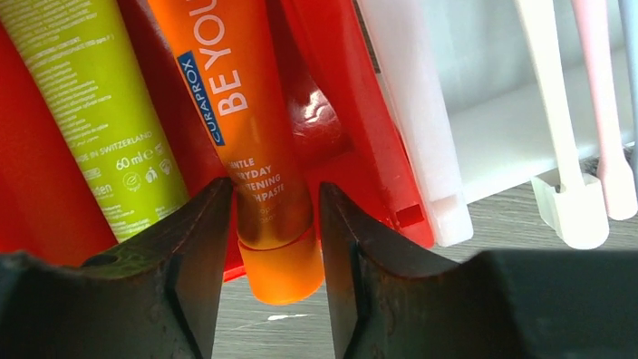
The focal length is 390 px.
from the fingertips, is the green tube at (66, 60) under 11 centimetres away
yes
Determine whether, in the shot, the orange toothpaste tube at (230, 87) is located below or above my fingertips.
above
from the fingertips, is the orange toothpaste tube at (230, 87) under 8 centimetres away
yes
